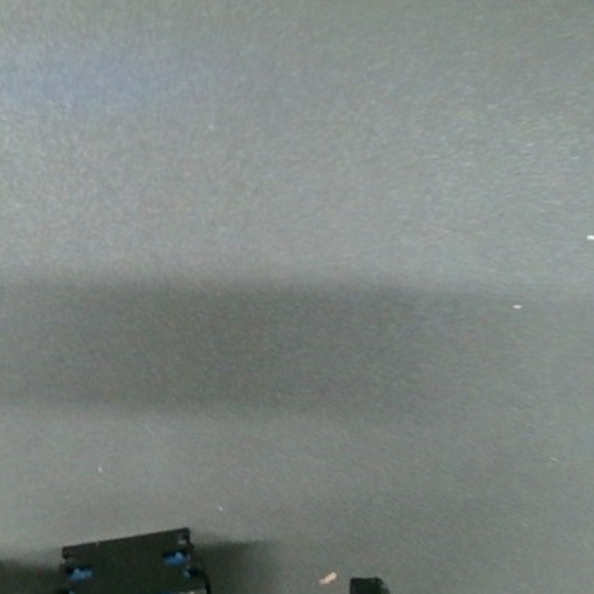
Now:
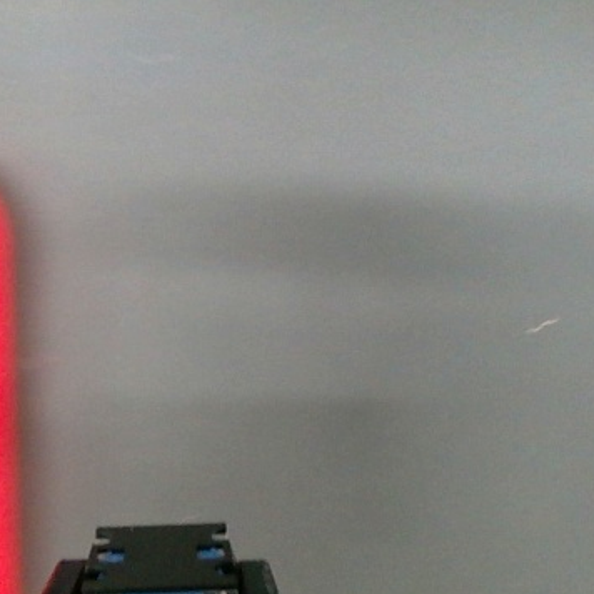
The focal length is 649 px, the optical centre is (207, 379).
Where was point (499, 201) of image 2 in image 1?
[169, 373]
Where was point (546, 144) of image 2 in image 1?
[239, 271]
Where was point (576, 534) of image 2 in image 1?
out of view
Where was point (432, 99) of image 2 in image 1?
[2, 188]
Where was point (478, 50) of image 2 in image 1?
[76, 99]
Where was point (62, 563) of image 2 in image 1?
on the gripper
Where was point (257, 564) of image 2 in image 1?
on the gripper
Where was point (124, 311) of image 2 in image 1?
out of view
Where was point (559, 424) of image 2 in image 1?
out of view
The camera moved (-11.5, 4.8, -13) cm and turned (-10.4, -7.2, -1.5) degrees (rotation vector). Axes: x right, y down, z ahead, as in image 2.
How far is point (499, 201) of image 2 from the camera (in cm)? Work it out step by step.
Match in image 1: (169, 373)
Lens distortion: small
Corrected for the turn = (169, 373) rotated by (10.4, 7.2, 1.5) degrees = (253, 254)
Disparity in x = 253 - 499 = -246 px
Pixels from centre = 253 - 207 = 46 px
Depth = (focal length * move right - pixels from centre * move ahead) / disparity = (649 * (-11.5) - 46 * (-13)) / (-246) = (-7463.5 - (-598)) / (-246) = -6865.5 / (-246) = 27.9 cm
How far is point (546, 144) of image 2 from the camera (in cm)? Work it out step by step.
Match in image 1: (239, 271)
Lens distortion: small
Corrected for the turn = (239, 271) rotated by (10.4, 7.2, 1.5) degrees = (330, 144)
Disparity in x = 330 - 546 = -216 px
Pixels from centre = 330 - 207 = 123 px
Depth = (focal length * move right - pixels from centre * move ahead) / disparity = (649 * (-11.5) - 123 * (-13)) / (-216) = (-7463.5 - (-1599)) / (-216) = -5864.5 / (-216) = 27.2 cm
